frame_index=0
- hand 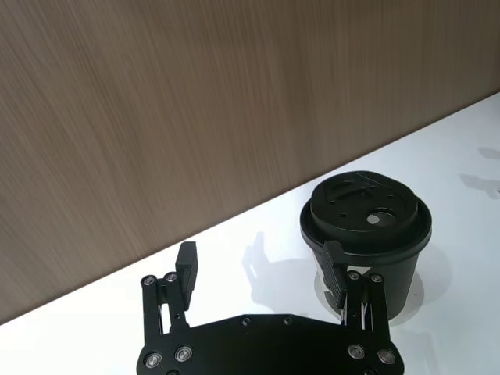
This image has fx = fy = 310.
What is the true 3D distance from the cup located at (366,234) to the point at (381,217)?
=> 0.020m
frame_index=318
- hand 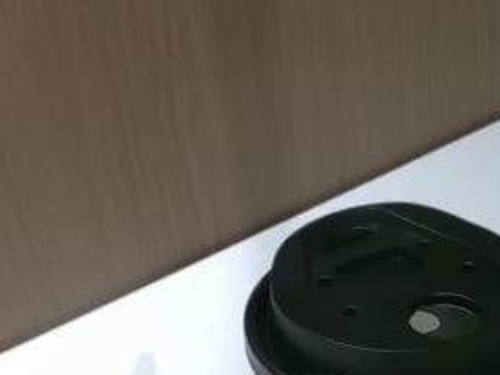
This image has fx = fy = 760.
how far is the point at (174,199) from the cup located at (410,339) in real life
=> 0.240m
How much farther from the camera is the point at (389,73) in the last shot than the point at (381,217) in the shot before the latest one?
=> 0.288m
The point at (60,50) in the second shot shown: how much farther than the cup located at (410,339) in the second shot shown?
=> 0.157m
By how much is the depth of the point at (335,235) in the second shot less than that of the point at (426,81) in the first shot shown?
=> 0.252m
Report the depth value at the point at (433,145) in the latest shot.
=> 0.535m
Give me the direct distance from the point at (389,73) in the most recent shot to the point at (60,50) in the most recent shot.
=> 0.217m
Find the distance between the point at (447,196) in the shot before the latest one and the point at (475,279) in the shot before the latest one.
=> 0.129m
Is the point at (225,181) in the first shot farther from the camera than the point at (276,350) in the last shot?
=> yep
